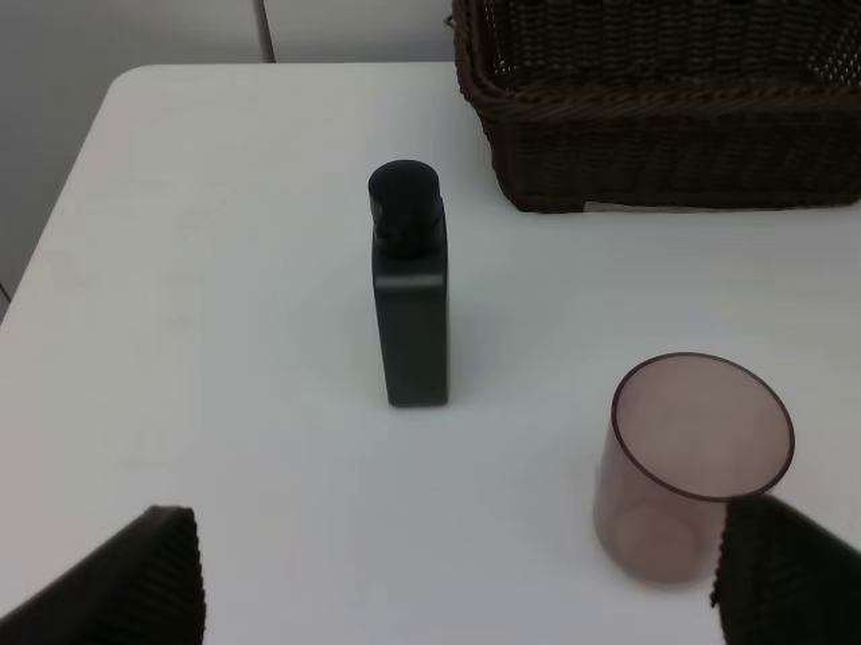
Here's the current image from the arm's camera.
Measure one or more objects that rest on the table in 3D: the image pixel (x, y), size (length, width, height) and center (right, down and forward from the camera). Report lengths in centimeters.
black bottle: [410, 250], [4.2, 3.1, 13.7], [-0.8, -0.8, 39.2] cm

